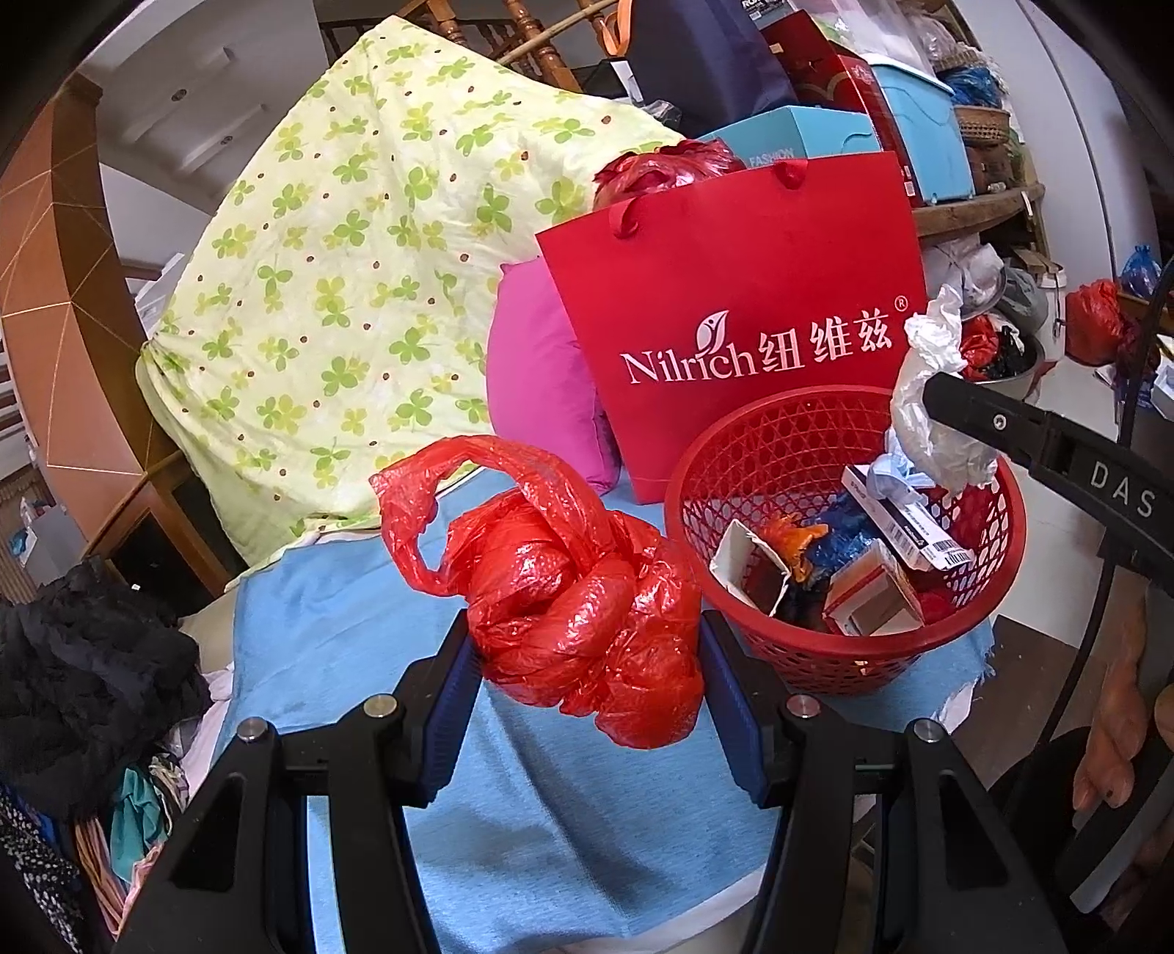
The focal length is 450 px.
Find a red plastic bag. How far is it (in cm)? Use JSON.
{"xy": [585, 607], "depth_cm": 9.7}
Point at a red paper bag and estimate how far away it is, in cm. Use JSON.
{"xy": [715, 296], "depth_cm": 32.9}
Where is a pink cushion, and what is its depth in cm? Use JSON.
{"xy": [544, 402], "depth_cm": 62.2}
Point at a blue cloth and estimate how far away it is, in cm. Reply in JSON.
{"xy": [560, 836], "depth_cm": 24.9}
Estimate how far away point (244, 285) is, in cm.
86.0
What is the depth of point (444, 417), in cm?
105.1
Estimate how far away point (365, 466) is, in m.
0.992
